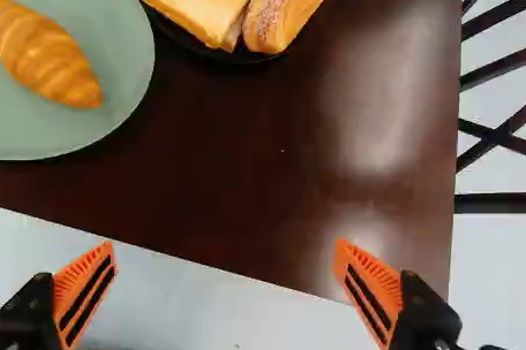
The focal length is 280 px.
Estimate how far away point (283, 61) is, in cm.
37.0
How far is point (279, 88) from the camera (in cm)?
36.0
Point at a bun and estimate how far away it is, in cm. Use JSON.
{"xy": [284, 4], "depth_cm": 30.7}
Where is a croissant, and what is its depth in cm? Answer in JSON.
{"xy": [37, 51], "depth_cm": 24.9}
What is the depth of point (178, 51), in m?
0.34
